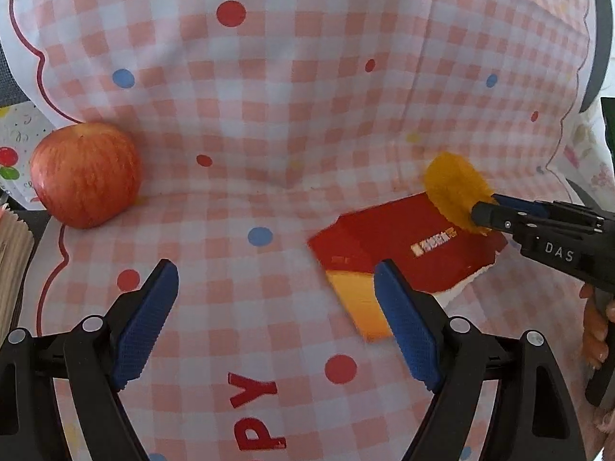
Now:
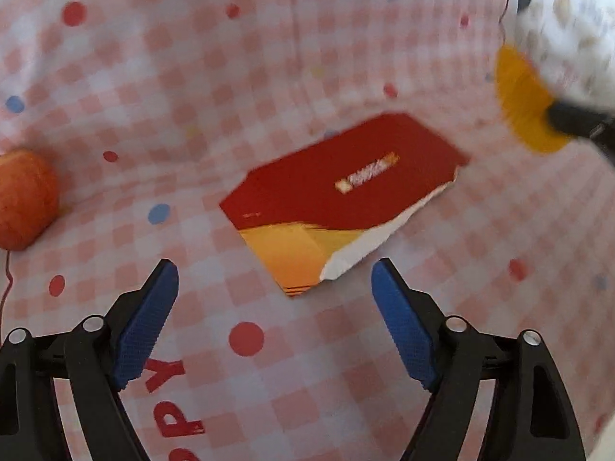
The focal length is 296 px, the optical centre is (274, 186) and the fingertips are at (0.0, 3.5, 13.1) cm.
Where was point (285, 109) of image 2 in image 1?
[377, 162]
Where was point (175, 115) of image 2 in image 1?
[290, 144]
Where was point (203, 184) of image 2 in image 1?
[301, 217]
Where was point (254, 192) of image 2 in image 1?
[344, 236]
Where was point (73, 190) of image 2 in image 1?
[152, 182]
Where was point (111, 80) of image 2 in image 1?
[242, 92]
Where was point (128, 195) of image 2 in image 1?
[219, 206]
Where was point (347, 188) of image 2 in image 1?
[419, 252]
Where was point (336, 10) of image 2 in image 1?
[446, 87]
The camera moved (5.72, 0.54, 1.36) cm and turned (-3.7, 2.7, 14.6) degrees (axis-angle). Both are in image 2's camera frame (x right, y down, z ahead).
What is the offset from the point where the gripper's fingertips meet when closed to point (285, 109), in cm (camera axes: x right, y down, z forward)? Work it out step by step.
In image 1: (377, 162)
Lens distortion: small
Corrected for the turn = (377, 162) rotated by (3.7, -2.7, -14.6) degrees = (351, 120)
Parallax in x = 351 - 285 = 66 px
Pixels from centre = 351 - 274 = 77 px
Depth = (focal length × move right - pixels from centre × move ahead) / parallax = (296 × 5.72 - 77 × 1.36) / 66 = (1693.12 - 104.72) / 66 = 1588.4 / 66 = 24.1 cm
Right of the camera ≈ 1.0 cm
Down from the camera ≈ -6.5 cm
Offset = (right, down, depth) - fingertips = (1.0, -6.5, 24.1) - (0.0, 3.5, 13.1) = (1.0, -10.0, 11.0) cm
Between the fingers? no
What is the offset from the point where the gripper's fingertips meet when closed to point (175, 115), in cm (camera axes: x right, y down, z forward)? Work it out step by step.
In image 1: (290, 144)
Lens distortion: small
Corrected for the turn = (290, 144) rotated by (3.7, -2.7, -14.6) degrees = (263, 124)
Parallax in x = 263 - 175 = 88 px
Pixels from centre = 263 - 274 = -11 px
Depth = (focal length × move right - pixels from centre × move ahead) / parallax = (296 × 5.72 - (-11) × 1.36) / 88 = (1693.12 - (-14.96)) / 88 = 1708.08 / 88 = 19.4 cm
Right of the camera ≈ -6.8 cm
Down from the camera ≈ -4.9 cm
Offset = (right, down, depth) - fingertips = (-6.8, -4.9, 19.4) - (0.0, 3.5, 13.1) = (-6.8, -8.4, 6.3) cm
Between the fingers? no
